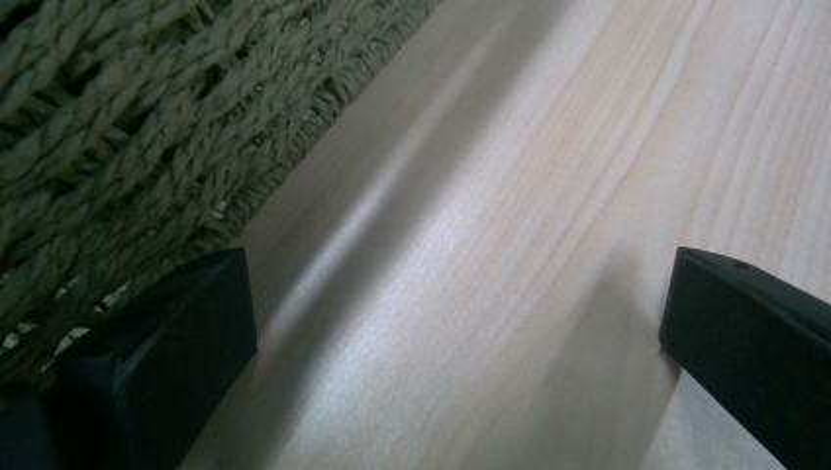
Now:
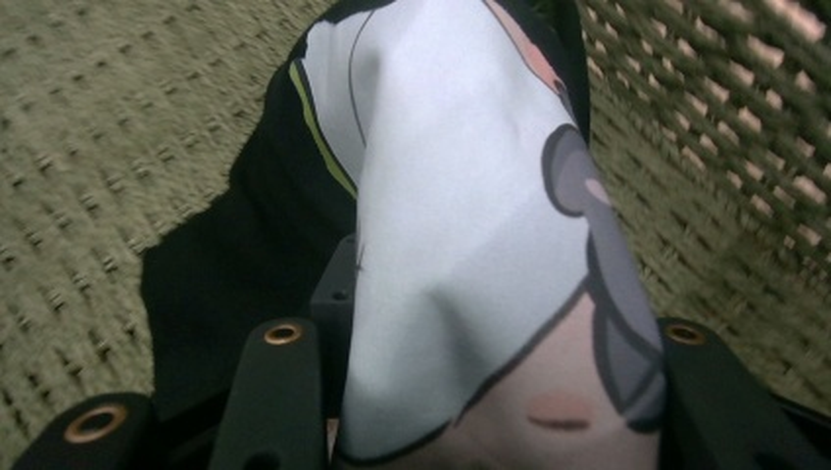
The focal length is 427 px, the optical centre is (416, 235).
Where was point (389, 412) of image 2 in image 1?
out of view
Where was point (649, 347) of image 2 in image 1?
out of view
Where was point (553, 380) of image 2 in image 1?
out of view
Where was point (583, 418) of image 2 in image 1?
out of view
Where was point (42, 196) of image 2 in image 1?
out of view
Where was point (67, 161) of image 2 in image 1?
out of view
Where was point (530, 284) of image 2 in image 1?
out of view
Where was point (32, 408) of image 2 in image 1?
out of view
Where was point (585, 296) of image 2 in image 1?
out of view
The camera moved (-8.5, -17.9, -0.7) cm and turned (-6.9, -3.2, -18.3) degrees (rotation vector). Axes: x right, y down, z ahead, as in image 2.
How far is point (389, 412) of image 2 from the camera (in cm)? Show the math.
Same point in image 1: out of view, so can't triangulate
Depth by eye: about 6.4 cm
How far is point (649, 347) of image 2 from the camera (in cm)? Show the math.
Same point in image 1: out of view, so can't triangulate
Depth by eye: about 6.3 cm
